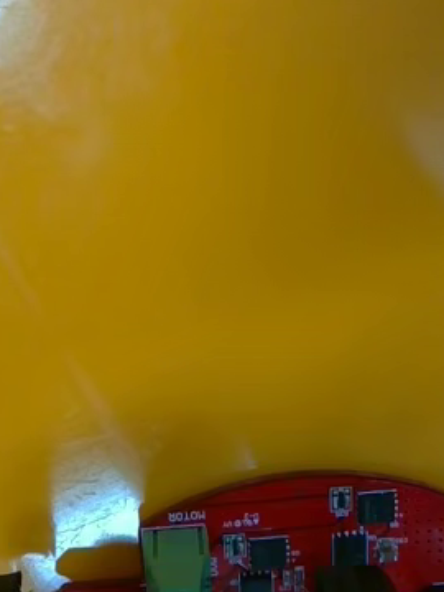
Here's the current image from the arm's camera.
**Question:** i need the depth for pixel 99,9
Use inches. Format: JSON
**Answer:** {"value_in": 2.9}

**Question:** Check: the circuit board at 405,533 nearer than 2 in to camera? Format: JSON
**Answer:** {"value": false}

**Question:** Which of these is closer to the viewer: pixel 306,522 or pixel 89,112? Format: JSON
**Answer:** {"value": "pixel 89,112"}

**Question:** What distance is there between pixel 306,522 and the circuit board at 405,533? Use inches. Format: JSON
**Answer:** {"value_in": 0.7}

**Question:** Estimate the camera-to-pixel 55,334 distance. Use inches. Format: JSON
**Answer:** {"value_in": 3.6}

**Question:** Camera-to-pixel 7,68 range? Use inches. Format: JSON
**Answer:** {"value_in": 3.0}

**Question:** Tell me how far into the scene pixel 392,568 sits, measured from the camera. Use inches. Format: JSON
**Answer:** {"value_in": 4.4}

